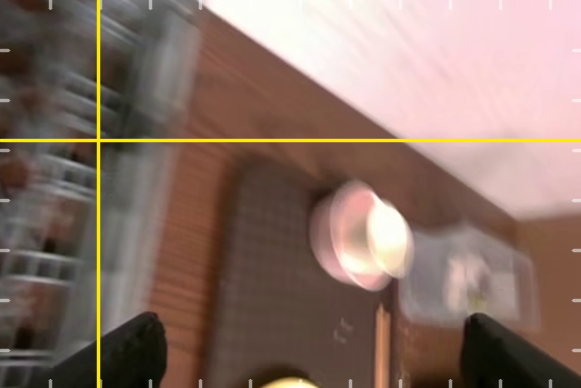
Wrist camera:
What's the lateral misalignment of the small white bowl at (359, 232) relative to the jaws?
5.5 centimeters right

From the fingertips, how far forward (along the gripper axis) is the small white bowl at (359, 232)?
30.8 centimeters

